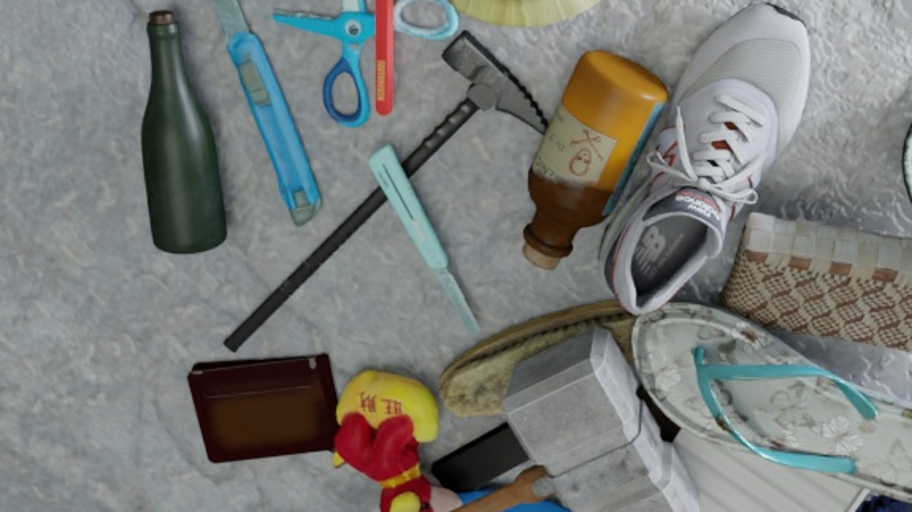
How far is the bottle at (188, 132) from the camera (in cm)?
105.7
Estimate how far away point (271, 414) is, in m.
1.174
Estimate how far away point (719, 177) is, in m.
0.956
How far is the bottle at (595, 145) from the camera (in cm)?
103.5
